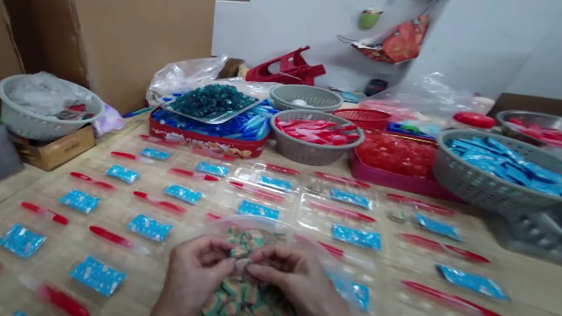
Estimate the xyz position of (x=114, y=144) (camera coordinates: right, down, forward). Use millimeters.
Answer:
(-450, -35, 684)

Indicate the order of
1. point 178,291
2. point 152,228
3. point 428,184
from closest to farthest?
point 178,291
point 152,228
point 428,184

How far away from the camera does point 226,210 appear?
584 millimetres

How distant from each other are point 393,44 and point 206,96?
1455 millimetres

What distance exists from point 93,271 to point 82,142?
389 millimetres

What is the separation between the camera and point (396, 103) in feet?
3.67

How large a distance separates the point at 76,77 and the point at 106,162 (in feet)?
1.07

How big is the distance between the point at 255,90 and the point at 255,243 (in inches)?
24.15

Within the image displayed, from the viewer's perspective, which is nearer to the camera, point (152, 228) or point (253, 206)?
point (152, 228)

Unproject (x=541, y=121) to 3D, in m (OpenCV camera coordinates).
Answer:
(0.857, -0.198, 1.216)

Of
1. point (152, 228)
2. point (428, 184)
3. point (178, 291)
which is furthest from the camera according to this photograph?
point (428, 184)

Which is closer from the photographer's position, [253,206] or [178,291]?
[178,291]

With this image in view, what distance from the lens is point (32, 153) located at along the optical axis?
520mm

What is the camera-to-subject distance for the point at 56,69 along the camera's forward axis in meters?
0.60

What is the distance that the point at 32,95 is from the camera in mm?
435

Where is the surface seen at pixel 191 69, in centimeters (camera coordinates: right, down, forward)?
(-29.6, -39.6, 84.9)

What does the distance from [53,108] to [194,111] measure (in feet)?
1.13

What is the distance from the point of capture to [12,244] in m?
0.41

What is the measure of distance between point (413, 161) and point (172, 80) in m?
0.71

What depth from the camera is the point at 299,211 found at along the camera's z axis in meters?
0.64

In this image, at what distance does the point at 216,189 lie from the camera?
0.63 metres

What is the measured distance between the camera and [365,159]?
80.1cm
